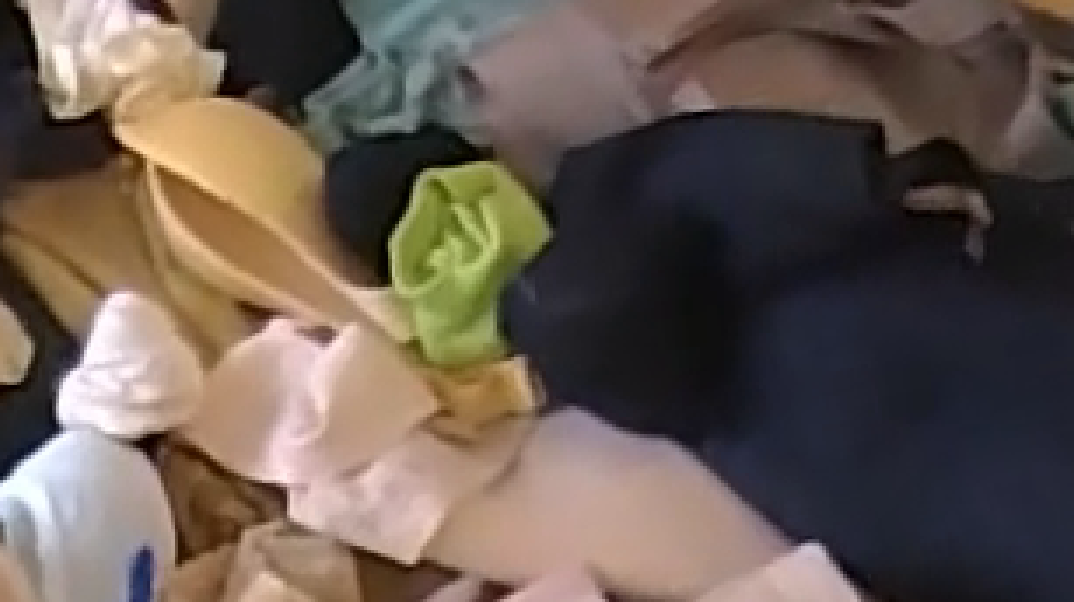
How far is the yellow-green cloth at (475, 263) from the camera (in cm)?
75.7
